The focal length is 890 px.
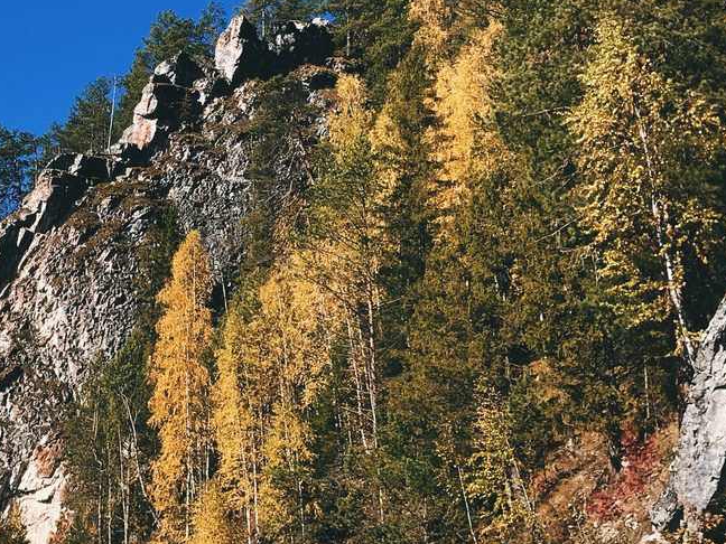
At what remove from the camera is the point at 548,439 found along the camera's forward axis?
106 ft

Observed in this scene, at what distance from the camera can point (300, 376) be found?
45527 millimetres

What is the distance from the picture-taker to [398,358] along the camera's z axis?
40831mm

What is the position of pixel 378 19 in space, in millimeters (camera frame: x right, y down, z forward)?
(918, -22282, 79083)

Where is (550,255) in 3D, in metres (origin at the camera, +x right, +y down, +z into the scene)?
(5.88, -0.59, 31.10)

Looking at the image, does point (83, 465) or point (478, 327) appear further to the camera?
point (83, 465)

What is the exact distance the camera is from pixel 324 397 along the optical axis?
4390cm

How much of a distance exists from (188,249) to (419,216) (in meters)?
17.7

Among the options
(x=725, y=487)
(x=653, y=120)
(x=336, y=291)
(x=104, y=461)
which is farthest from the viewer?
(x=104, y=461)

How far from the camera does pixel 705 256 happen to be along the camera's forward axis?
2786 cm

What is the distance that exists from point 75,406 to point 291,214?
68.3ft

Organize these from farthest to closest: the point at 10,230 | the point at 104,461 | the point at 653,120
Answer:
1. the point at 10,230
2. the point at 104,461
3. the point at 653,120

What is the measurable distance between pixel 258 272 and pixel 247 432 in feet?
50.2

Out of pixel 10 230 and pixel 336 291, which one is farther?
pixel 10 230

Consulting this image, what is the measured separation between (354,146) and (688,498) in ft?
84.2

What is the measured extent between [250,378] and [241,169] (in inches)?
1254

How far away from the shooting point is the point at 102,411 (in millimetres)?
56479

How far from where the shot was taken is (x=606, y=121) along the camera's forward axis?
2846 cm

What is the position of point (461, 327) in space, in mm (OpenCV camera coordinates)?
(3191, 1914, 32852)

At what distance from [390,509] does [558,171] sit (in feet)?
44.0

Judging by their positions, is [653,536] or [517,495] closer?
[653,536]

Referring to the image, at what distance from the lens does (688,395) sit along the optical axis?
25.2m

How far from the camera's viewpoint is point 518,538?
98.0 ft
